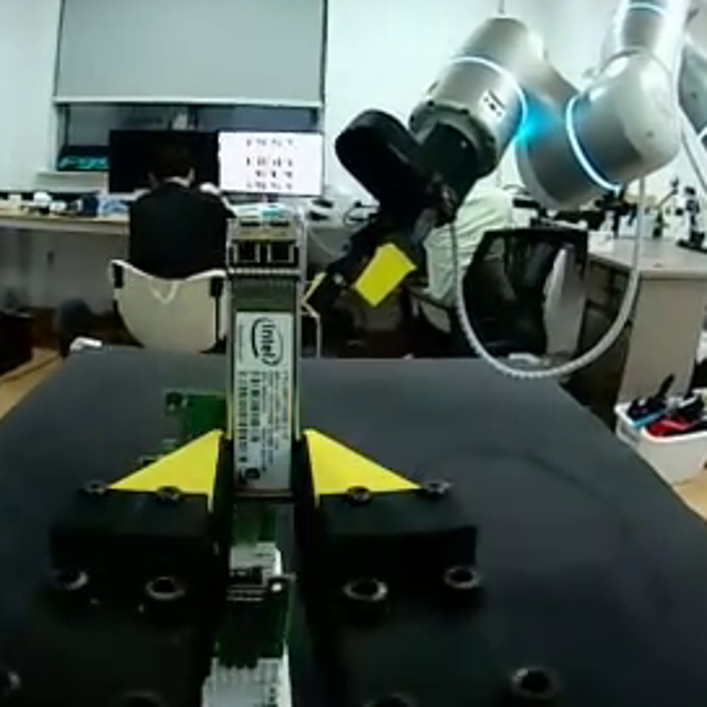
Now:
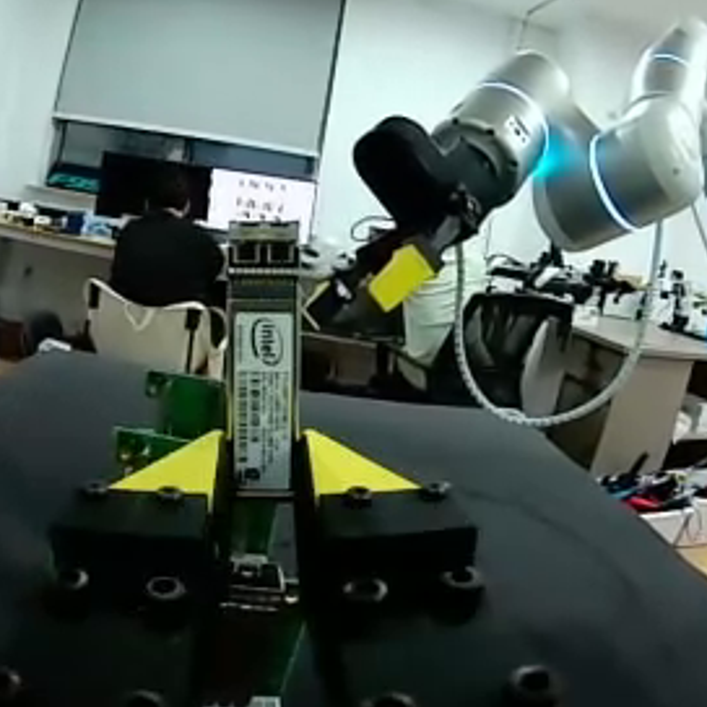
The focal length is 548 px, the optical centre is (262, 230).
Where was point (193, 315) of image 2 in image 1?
[216, 283]
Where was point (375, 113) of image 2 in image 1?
[373, 57]
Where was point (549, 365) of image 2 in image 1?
[570, 292]
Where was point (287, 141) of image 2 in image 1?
[289, 95]
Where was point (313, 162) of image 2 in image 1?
[317, 112]
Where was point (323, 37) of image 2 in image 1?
out of view
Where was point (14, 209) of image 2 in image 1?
[28, 199]
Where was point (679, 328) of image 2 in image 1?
[696, 245]
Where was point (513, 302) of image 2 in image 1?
[528, 235]
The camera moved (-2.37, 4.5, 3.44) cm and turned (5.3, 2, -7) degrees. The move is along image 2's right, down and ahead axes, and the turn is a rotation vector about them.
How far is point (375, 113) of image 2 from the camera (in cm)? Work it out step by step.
Match in image 1: (373, 57)
Lens distortion: too large to triangulate
Depth ≈ 314.2 cm
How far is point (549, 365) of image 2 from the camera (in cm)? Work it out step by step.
Match in image 1: (570, 292)
Lens distortion: too large to triangulate
Depth ≈ 250.3 cm
